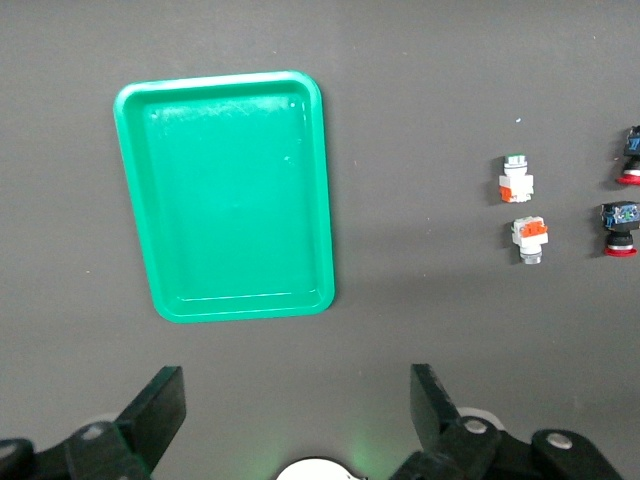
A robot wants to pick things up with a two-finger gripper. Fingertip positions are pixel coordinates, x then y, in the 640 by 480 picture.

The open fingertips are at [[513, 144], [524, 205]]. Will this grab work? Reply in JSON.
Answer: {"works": true}

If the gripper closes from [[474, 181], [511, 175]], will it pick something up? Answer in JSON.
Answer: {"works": false, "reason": "finger_hits_object"}

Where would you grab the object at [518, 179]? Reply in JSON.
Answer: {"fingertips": [[501, 147], [521, 205]]}

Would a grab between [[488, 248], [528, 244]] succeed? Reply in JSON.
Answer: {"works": false, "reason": "finger_hits_object"}

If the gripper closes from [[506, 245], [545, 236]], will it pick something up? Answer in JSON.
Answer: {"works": true}

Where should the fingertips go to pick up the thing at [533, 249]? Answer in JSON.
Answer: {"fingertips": [[499, 248], [554, 228]]}

